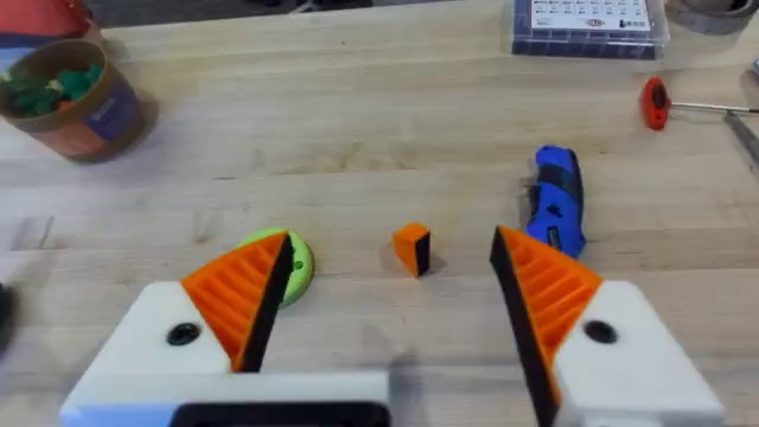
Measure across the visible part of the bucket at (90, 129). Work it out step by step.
Physical size ≈ 12.3 cm
Edges: (32, 135), (117, 69)
Apparent size = sqrt((117 - 32)^2 + (135 - 69)^2) = 108 px
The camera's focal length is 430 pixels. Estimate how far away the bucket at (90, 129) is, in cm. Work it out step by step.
Depth = focal length * physical size / apparent size = 430 * 12.3 / 108 = 49.0 cm
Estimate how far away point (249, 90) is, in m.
0.619
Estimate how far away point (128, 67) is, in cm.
67.0
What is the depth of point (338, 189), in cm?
52.1
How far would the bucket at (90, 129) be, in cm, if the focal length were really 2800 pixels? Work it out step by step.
Depth = focal length * physical size / apparent size = 2800 * 12.3 / 108 = 318.9 cm
